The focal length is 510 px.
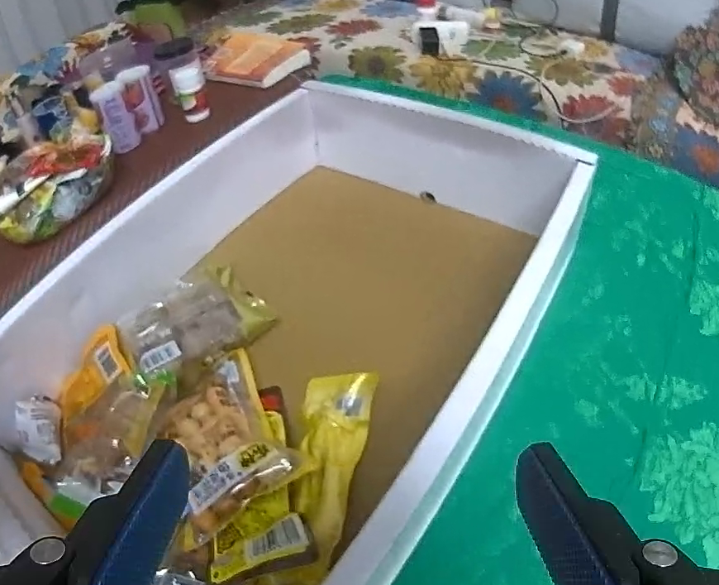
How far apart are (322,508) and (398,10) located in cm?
131.5

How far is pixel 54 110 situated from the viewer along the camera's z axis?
31.15 inches

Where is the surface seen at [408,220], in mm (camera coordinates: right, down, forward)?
(49, -71, 504)

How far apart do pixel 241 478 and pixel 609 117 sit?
84.9cm

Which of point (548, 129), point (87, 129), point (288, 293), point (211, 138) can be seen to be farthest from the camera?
point (211, 138)

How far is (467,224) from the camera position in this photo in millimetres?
495

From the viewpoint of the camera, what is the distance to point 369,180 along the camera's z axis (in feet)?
1.819

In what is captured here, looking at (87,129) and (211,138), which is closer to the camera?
(87,129)

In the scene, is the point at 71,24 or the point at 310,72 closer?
the point at 310,72

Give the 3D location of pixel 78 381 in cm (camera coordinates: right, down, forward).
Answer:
(-22.9, 7.1, 36.9)

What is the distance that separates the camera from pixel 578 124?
0.825 metres

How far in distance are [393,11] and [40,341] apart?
4.073ft

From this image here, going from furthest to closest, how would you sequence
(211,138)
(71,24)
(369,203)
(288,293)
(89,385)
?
(71,24)
(211,138)
(369,203)
(288,293)
(89,385)

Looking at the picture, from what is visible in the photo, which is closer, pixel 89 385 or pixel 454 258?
pixel 89 385

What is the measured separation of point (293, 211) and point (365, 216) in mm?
77

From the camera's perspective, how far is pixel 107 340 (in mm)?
361

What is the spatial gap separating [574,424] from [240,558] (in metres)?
0.245

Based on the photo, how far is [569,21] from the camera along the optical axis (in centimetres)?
108.1

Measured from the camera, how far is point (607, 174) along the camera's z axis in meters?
0.544

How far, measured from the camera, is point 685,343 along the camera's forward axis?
37.6cm

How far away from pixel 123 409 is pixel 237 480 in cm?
9.9

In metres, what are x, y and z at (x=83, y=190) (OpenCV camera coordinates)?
(-0.413, -0.157, 0.679)

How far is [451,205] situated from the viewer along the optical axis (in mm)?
514
